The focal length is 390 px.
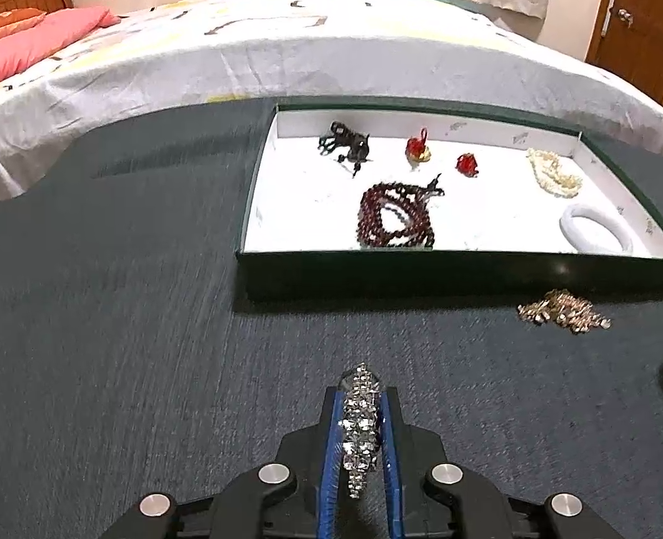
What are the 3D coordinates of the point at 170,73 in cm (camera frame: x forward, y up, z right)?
(47.9, 29.0, -23.8)

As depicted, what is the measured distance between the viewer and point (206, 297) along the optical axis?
0.690 ft

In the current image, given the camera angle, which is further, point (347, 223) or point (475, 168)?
point (475, 168)

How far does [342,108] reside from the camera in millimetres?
338

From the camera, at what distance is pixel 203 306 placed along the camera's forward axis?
0.677 feet

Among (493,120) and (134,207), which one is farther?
(493,120)

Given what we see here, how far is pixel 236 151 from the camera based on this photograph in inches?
13.65

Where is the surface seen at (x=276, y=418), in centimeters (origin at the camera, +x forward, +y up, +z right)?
(16.1, -6.5, -2.5)

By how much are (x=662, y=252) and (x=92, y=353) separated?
1.370 feet

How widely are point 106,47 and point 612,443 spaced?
3.319 ft

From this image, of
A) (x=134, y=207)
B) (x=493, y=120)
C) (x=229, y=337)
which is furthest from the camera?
(x=493, y=120)

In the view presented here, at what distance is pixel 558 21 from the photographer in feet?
4.878

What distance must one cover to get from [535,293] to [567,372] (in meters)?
0.056

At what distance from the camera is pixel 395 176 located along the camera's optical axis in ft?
0.995

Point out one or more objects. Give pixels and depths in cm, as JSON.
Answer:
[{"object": "white floor", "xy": [493, 217], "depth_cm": 26.9}, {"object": "silver rhinestone brooch", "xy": [359, 433], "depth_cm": 10.9}, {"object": "dark cloth", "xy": [81, 339], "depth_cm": 18.7}, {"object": "white cover", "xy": [300, 58], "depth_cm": 47.8}]

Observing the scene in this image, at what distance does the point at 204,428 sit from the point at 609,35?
2.499m

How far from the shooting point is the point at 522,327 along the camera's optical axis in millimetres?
197

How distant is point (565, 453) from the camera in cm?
14.2
